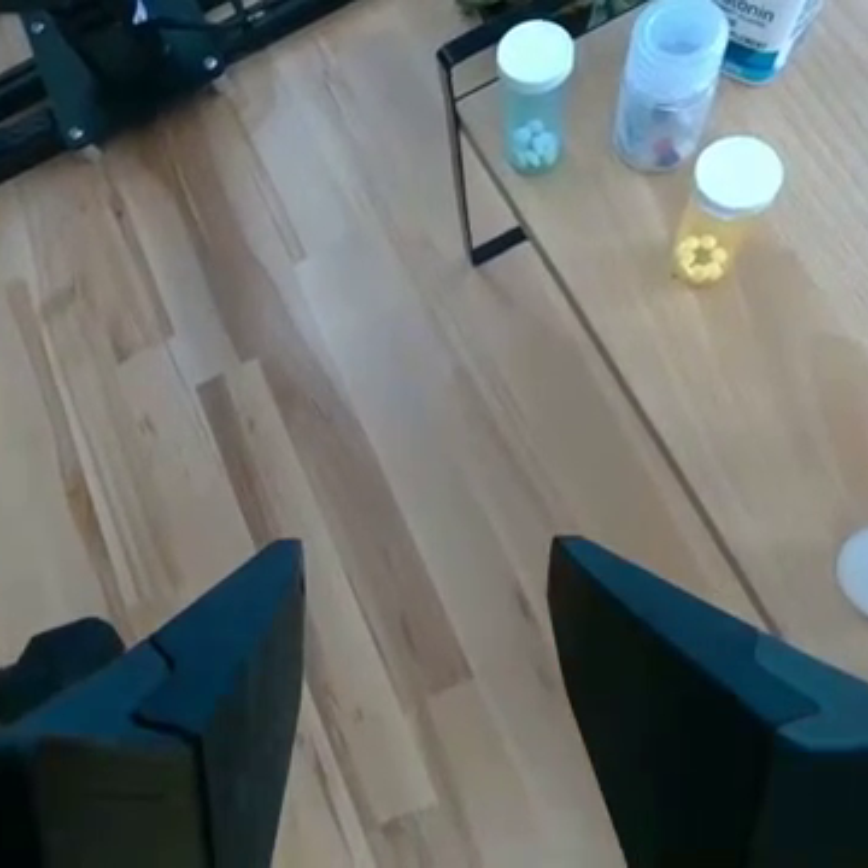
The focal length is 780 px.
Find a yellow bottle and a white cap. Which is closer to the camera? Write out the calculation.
Yellow bottle: pixel (739, 172), depth ≈ 24.8 cm
White cap: pixel (538, 44), depth ≈ 27.5 cm
Compare the depths: 24.8 < 27.5
Answer: yellow bottle
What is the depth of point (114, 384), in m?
0.510
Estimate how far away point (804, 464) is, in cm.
28.0
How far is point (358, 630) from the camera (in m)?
0.441
